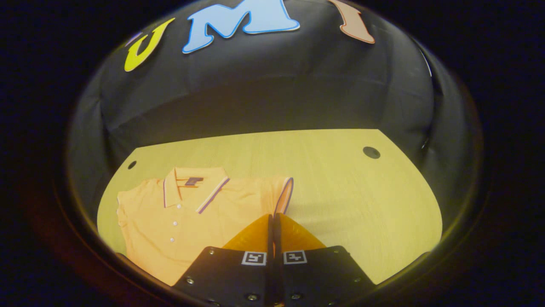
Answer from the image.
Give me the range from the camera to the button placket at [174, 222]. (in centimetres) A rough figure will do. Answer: around 18cm
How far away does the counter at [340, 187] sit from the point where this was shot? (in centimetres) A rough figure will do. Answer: around 23cm
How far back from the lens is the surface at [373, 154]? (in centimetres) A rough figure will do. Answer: around 29cm
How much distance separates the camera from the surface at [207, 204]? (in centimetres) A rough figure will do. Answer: around 22cm
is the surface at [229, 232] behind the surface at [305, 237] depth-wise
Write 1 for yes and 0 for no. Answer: 1
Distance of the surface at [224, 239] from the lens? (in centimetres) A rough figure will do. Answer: around 16cm
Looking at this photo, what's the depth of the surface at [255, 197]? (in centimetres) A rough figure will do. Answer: around 22cm
